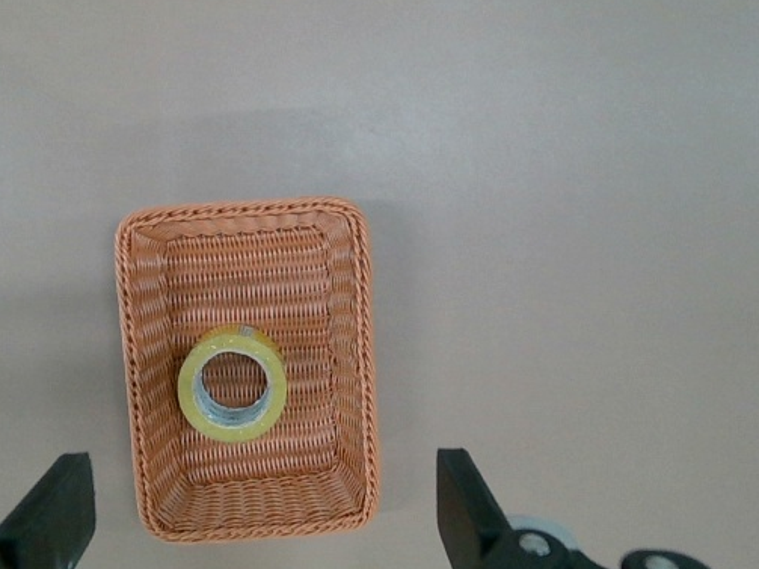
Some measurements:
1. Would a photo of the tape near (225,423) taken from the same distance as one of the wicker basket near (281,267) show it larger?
no
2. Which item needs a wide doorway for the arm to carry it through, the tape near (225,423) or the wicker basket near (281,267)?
the wicker basket
